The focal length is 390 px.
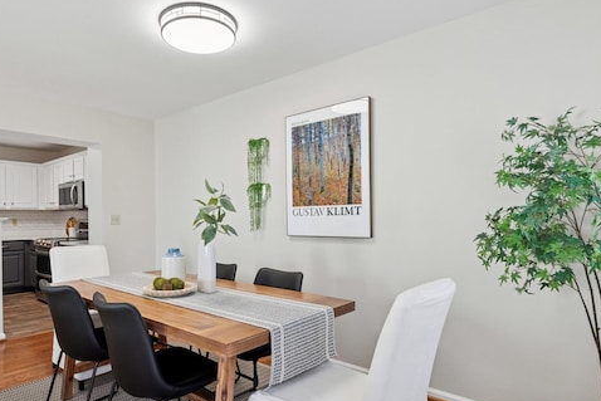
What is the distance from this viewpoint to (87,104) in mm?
3988

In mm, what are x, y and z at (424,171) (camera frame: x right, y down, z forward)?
(811, -186, 2684)

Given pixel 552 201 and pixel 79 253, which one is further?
pixel 79 253

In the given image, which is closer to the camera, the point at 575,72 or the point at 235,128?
the point at 575,72

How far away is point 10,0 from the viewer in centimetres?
212

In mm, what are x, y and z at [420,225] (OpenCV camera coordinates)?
(793, 175, 2681)

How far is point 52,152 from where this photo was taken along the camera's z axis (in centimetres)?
631

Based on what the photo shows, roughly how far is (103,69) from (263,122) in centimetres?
143

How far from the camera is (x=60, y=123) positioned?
3.79 metres

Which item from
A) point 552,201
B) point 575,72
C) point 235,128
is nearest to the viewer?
point 552,201

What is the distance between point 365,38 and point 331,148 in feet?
2.65

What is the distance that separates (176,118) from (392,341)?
3912mm

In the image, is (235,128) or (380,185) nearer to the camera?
(380,185)

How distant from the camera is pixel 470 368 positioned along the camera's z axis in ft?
8.15

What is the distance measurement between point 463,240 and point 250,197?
1.88 meters

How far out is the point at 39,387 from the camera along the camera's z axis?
2.51 m

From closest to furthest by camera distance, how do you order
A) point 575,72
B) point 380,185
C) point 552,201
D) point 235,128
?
point 552,201, point 575,72, point 380,185, point 235,128

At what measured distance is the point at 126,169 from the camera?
4.42 m

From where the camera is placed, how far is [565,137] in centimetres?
211

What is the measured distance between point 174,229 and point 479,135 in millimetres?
3315

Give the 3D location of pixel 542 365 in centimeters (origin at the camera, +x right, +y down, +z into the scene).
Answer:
(133, 92, 225)

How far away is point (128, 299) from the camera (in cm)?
203

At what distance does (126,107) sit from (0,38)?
5.40 ft
